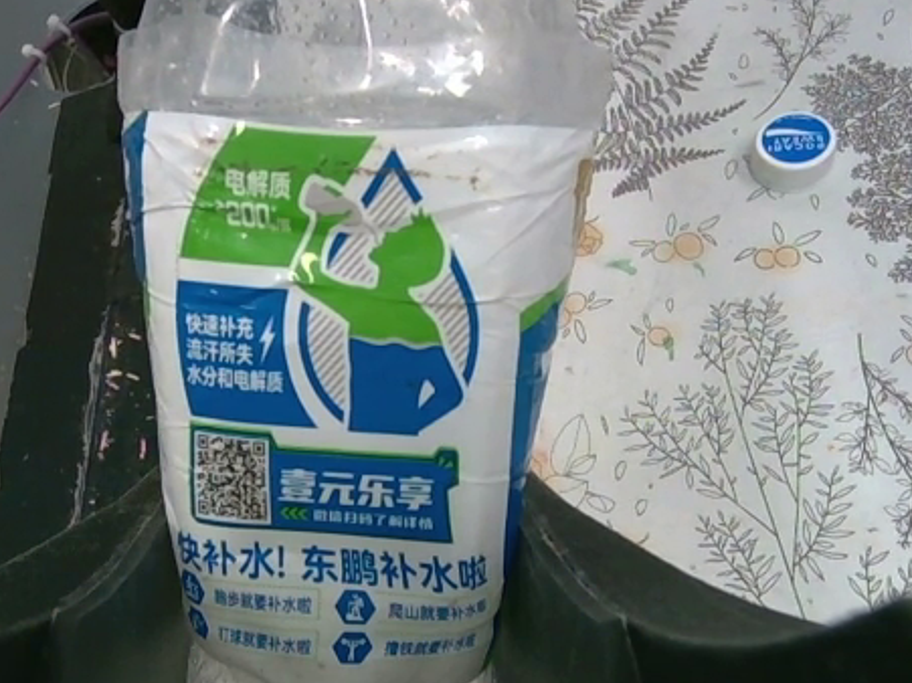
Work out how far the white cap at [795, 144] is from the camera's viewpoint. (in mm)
313
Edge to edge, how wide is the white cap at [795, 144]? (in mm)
29
